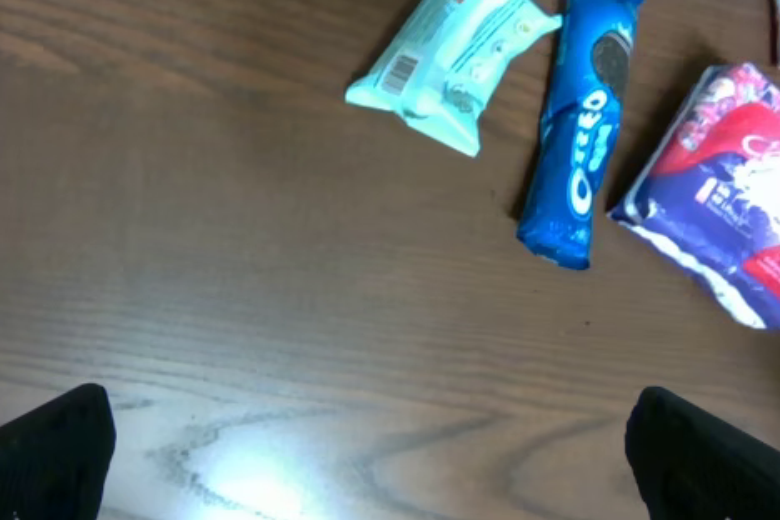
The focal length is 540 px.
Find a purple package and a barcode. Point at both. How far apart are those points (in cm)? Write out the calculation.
Purple package: at (742, 195), depth ≈ 32.6 cm
Barcode: at (394, 80), depth ≈ 31.0 cm
Offset across the image ≈ 22.2 cm
Depth offset = 32.6 − 31.0 = 1.6 cm
Total distance = √(offset across the image² + depth offset²) = √(22.2² + 1.6²) = 22.3 cm
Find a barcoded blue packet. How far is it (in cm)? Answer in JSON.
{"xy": [475, 22], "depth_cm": 31.4}
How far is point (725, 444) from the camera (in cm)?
7.1
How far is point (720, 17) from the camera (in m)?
0.39
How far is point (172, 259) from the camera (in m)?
0.31
